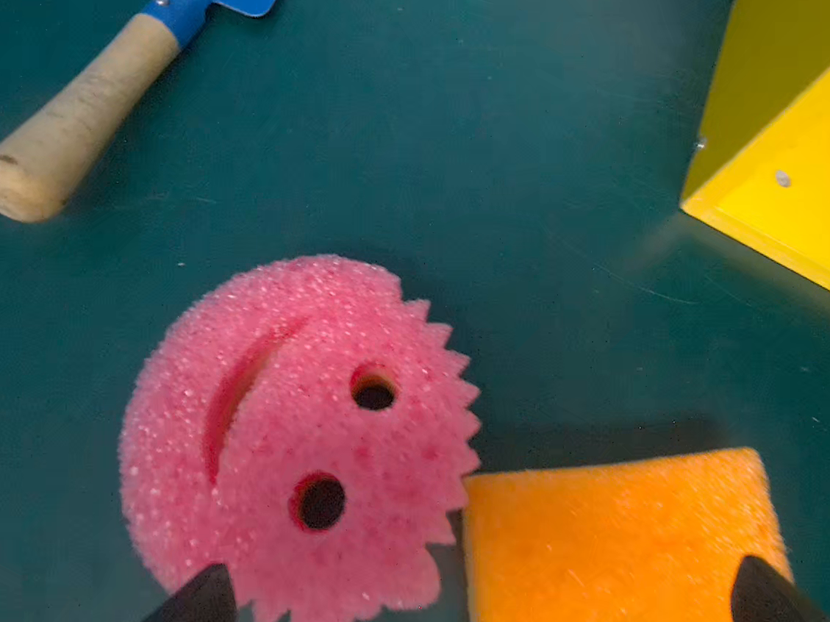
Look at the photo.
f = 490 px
Operator: Suppose someone exchanges the positions of the pink sponge near [298, 458] and the orange sponge near [607, 553]; where would the orange sponge near [607, 553] sit relative to the pink sponge near [298, 458] in the photo, left or right?
Robot: Left
Operator: Splitting the image with a vertical line between the orange sponge near [607, 553] and the pink sponge near [298, 458], is the orange sponge near [607, 553] in the left or right part?
Robot: Right
